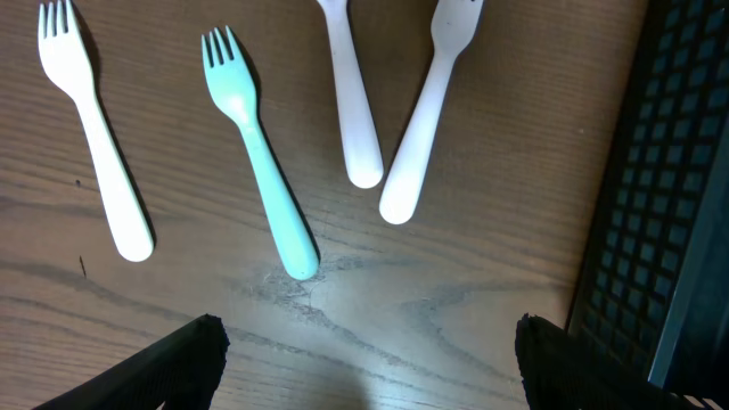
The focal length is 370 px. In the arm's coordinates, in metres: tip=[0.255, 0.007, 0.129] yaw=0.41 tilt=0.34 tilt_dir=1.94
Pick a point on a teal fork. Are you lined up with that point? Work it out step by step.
Teal fork: pixel (231, 85)
Where the gripper would land: (362, 231)
Offset right in the image ≈ -0.076 m
Offset up in the image ≈ 0.086 m
Image right, in the arm's axes = (cos(yaw), sin(yaw)) = (cos(0.41), sin(0.41)) = (0.917, 0.399)
Image up, in the arm's axes = (-sin(yaw), cos(yaw)) = (-0.399, 0.917)
Move = offset right × image right + offset up × image up = -0.076 × (0.917, 0.399) + 0.086 × (-0.399, 0.917) = (-0.104, 0.049) m
New position = tip + move = (0.255, 0.007) + (-0.104, 0.049) = (0.151, 0.056) m
Length of the move = √((-0.104)² + 0.049²) = 0.115 m
Lined up (within 0.02 m)? 0.115 ≥ 0.02, so no
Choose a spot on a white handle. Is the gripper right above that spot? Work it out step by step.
White handle: pixel (403, 186)
Where the gripper would land: (362, 231)
Offset right in the image ≈ 0.025 m
Offset up in the image ≈ 0.030 m
Image right, in the arm's axes = (cos(yaw), sin(yaw)) = (cos(0.41), sin(0.41)) = (0.917, 0.399)
Image up, in the arm's axes = (-sin(yaw), cos(yaw)) = (-0.399, 0.917)
Move = offset right × image right + offset up × image up = 0.025 × (0.917, 0.399) + 0.030 × (-0.399, 0.917) = (0.011, 0.037) m
New position = tip + move = (0.255, 0.007) + (0.011, 0.037) = (0.266, 0.044) m
Length of the move = √(0.011² + 0.037²) = 0.039 m
Lined up (within 0.02 m)? 0.039 ≥ 0.02, so no
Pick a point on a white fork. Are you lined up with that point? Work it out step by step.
White fork: pixel (64, 58)
Where the gripper would land: (362, 231)
Offset right in the image ≈ -0.173 m
Offset up in the image ≈ 0.101 m
Image right, in the arm's axes = (cos(yaw), sin(yaw)) = (cos(0.41), sin(0.41)) = (0.917, 0.399)
Image up, in the arm's axes = (-sin(yaw), cos(yaw)) = (-0.399, 0.917)
Move = offset right × image right + offset up × image up = -0.173 × (0.917, 0.399) + 0.101 × (-0.399, 0.917) = (-0.199, 0.024) m
New position = tip + move = (0.255, 0.007) + (-0.199, 0.024) = (0.056, 0.031) m
Length of the move = √((-0.199)² + 0.024²) = 0.200 m
Lined up (within 0.02 m)? 0.200 ≥ 0.02, so no
